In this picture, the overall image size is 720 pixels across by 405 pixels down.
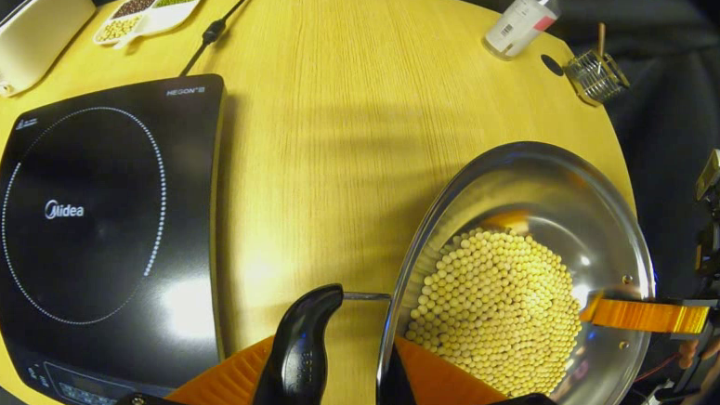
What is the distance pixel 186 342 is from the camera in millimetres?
156

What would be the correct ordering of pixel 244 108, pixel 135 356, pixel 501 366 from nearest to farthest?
pixel 135 356 < pixel 501 366 < pixel 244 108

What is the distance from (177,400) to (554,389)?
0.299 metres

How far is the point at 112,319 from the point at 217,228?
12.3 cm

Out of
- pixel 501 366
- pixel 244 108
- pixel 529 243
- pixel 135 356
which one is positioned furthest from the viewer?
pixel 244 108

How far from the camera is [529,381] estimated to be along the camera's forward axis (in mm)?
177

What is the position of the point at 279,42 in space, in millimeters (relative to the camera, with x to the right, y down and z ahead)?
(-88, -211, 288)

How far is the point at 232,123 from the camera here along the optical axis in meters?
0.251

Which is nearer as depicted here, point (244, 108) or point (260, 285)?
point (260, 285)

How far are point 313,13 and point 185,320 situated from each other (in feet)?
1.328

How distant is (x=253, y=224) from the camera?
231 mm

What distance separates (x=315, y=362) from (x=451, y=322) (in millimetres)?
121

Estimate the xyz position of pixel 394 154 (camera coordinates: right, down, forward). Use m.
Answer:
(0.033, -0.051, 0.276)

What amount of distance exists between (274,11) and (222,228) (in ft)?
1.043

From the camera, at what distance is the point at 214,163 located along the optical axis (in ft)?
0.655

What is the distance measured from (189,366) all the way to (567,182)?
1.050 ft

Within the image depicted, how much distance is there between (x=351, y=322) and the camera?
22.1 cm

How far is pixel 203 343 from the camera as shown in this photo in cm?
15.9

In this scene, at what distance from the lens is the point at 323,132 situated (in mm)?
270

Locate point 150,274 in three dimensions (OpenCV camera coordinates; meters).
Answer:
(-0.145, 0.056, 0.164)

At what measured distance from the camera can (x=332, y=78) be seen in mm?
288

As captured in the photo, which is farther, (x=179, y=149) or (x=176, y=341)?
(x=179, y=149)
